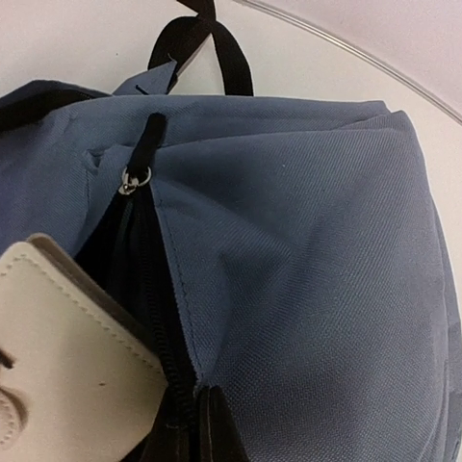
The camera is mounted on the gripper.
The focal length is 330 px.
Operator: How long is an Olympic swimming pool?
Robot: An Olympic swimming pool is 50 metres long.
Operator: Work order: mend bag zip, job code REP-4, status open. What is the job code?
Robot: The job code is REP-4.
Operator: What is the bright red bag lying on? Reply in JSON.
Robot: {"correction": "the bag is blue-grey, not bright red", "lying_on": "a white surface"}
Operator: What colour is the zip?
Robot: The zip is black.
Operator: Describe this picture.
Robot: A blue-grey fabric bag with an open black zip lies on a white surface, with a cream stitched case at the lower left.
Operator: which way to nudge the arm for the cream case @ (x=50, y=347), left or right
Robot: left
